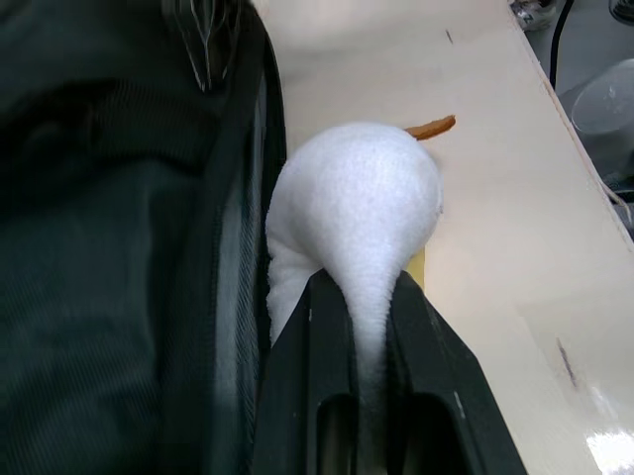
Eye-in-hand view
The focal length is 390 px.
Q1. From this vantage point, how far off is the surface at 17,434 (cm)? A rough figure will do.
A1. 8 cm.

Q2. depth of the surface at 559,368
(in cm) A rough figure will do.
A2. 13 cm.

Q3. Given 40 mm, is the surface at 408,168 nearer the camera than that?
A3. No.

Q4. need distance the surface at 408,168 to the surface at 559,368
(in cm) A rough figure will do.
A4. 10 cm.

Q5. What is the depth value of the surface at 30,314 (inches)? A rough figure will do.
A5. 4 in.

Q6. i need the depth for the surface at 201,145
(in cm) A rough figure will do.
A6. 13 cm.

